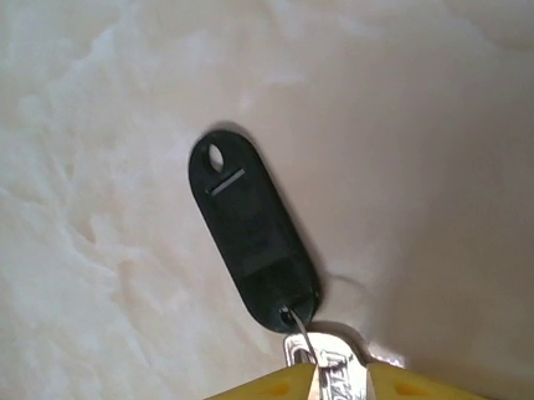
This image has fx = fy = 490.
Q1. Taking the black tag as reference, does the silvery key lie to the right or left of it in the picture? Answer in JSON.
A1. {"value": "right"}

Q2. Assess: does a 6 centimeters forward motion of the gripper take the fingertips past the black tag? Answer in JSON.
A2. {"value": true}

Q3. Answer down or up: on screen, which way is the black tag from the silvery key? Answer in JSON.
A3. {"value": "up"}

